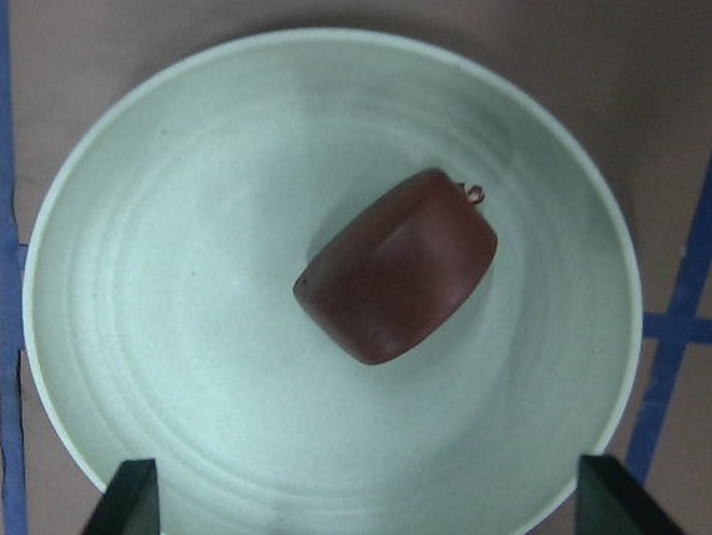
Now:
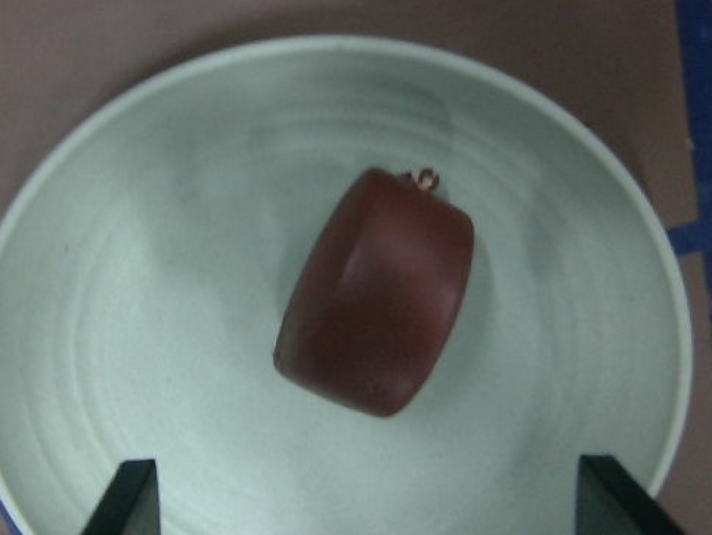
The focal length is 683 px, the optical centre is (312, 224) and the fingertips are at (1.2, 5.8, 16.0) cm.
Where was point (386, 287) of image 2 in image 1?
[415, 262]
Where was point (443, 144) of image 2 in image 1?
[496, 173]
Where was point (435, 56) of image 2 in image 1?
[526, 102]
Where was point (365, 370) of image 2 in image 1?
[371, 318]
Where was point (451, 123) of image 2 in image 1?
[510, 159]
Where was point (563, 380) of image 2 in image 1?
[509, 399]
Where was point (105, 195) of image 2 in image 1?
[214, 104]
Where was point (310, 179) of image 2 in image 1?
[380, 157]
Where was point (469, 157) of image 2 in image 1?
[511, 191]
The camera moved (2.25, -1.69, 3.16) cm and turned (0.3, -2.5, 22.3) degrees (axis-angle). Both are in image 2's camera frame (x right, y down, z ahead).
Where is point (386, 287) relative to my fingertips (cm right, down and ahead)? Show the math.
Match in image 1: (415, 262)
Lens distortion: small
Without the rotation = (415, 262) rotated by (-0.3, 2.5, -22.3) degrees = (452, 218)
Parallax in y = 218 − 287 = -69 px
Pixels from centre = 218 − 224 = -6 px
Depth = (focal length × move down − pixels from centre × move ahead) / parallax = (683 × (-1.69) − (-6) × 3.16) / (-69) = (-1154.27 − (-18.96)) / (-69) = -1135.31 / (-69) = 16.5 cm
Right of the camera = (x − centre x) × depth / focal length = (386 − 312) × 16.5 / 683 = 1.8 cm
Down from the camera = (y − centre y) × depth / focal length = (287 − 224) × 16.5 / 683 = 1.5 cm
From the fingertips = (right, down, depth) − fingertips = (1.8, 1.5, 16.5) − (1.2, 5.8, 16.0) = (0.6, -4.3, 0.5) cm
If I closed now, would that point be between the fingertips? no
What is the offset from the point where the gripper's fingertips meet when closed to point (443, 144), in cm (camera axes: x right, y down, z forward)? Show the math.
Match in image 1: (496, 173)
Lens distortion: small
Without the rotation = (496, 173) rotated by (-0.3, 2.5, -22.3) degrees = (494, 103)
Parallax in x = 494 − 443 = 51 px
Pixels from centre = 494 − 312 = 182 px
Depth = (focal length × move right − pixels from centre × move ahead) / parallax = (683 × 2.25 − 182 × 3.16) / 51 = (1536.75 − 575.12) / 51 = 961.63 / 51 = 18.9 cm
Right of the camera = (x − centre x) × depth / focal length = (443 − 312) × 18.9 / 683 = 3.6 cm
Down from the camera = (y − centre y) × depth / focal length = (144 − 224) × 18.9 / 683 = -2.2 cm
From the fingertips = (right, down, depth) − fingertips = (3.6, -2.2, 18.9) − (1.2, 5.8, 16.0) = (2.4, -8.0, 2.9) cm
If I closed now, would that point be between the fingertips? no
